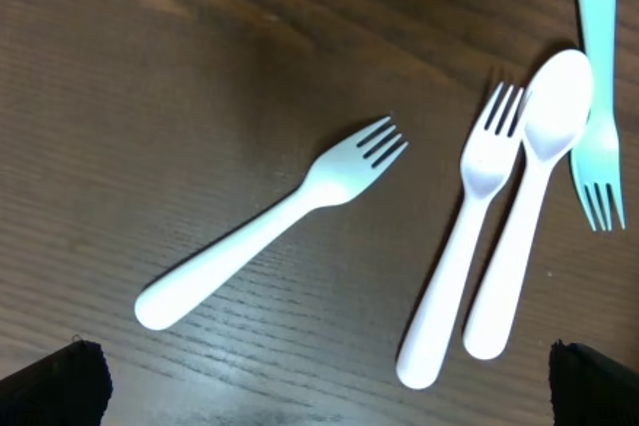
Q: tool tip to the spoon seen at (558, 93), in tool frame
(Unit: inches)
A: 4.6 inches to the right, then 0.7 inches up, then 6.3 inches forward
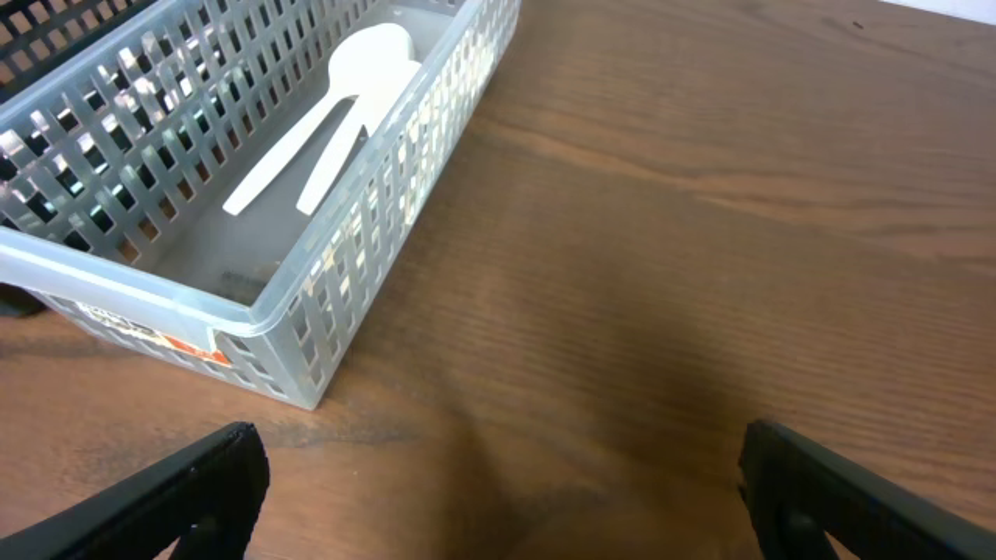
Q: tool tip to the white plastic spoon seen at (375, 101), in tool frame
(Unit: inches)
A: 2.9 inches to the left, then 1.6 inches up, then 10.0 inches forward
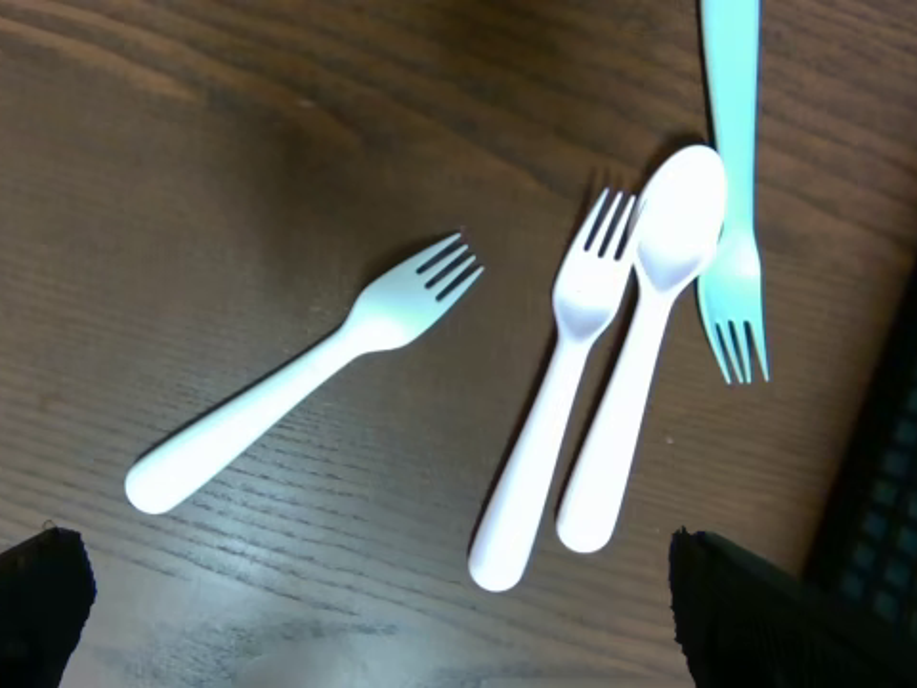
Q: tool tip to the spoon seen at (681, 218), in tool frame
(Unit: inches)
A: 4.6 inches to the right, then 0.5 inches up, then 6.2 inches forward
